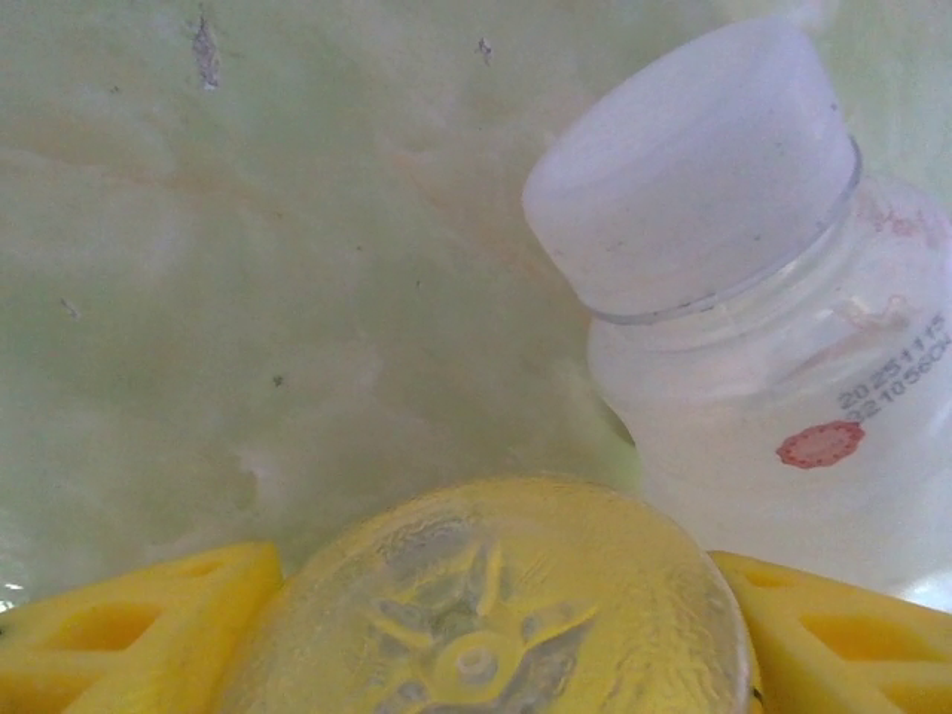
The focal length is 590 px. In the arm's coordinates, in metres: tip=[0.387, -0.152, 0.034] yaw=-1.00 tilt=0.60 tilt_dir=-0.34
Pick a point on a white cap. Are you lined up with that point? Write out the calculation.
White cap: pixel (692, 179)
Where the gripper would land if lowered vertically: (482, 539)
Gap right in the image: about 0.011 m
Gap up in the image: about 0.055 m
Image right, in the arm's axes = (cos(yaw), sin(yaw)) = (cos(-1.00), sin(-1.00)) = (0.540, -0.841)
Image up, in the arm's axes = (-sin(yaw), cos(yaw)) = (0.841, 0.540)
Move = gap right * image right + gap up * image up = 0.011 * (0.540, -0.841) + 0.055 * (0.841, 0.540) = (0.052, 0.020) m
New position = tip + move = (0.387, -0.152) + (0.052, 0.020) = (0.439, -0.132) m
Distance to move = sqrt(0.052^2 + 0.020^2) = 0.056 m
Lined up (within 0.02 m)? 0.056 >= 0.02, so no
